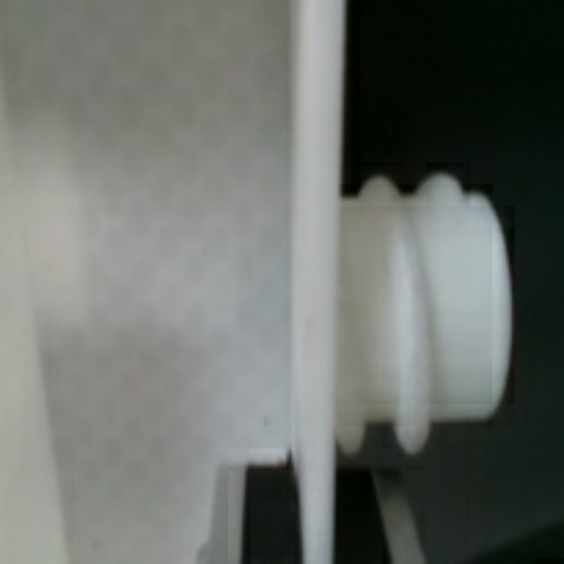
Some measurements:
The range from the camera to the surface at (515, 477) is 115 millimetres.
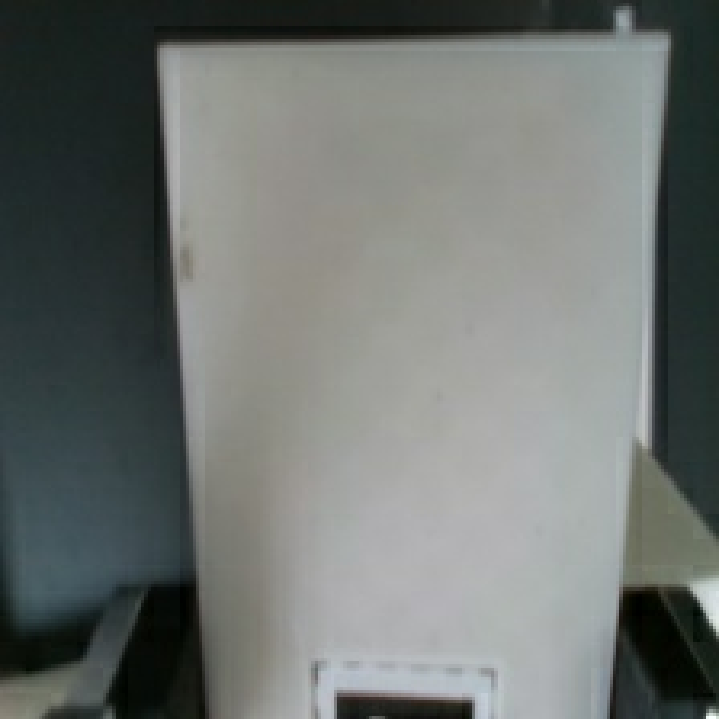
The range from the camera to the panel located at (393, 354) is 68 millimetres.
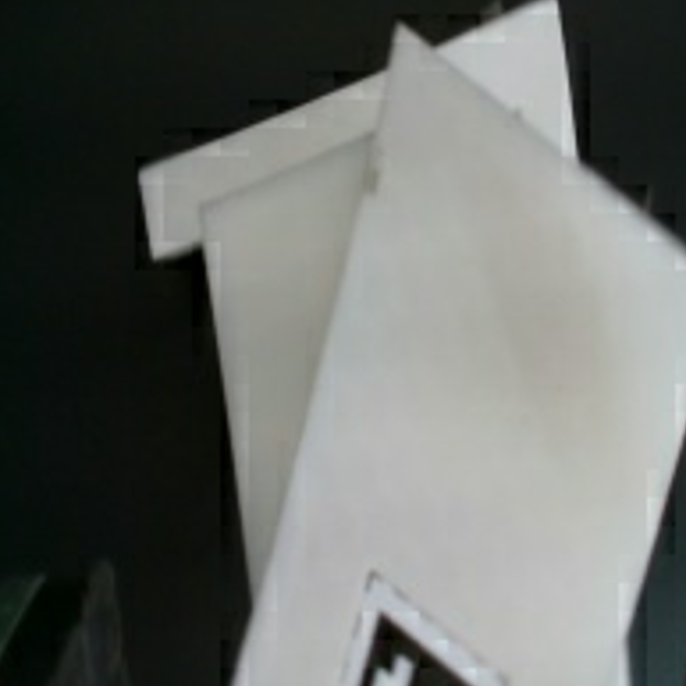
The range from the camera to the black-and-white tag located at (428, 659) is 90 millimetres.
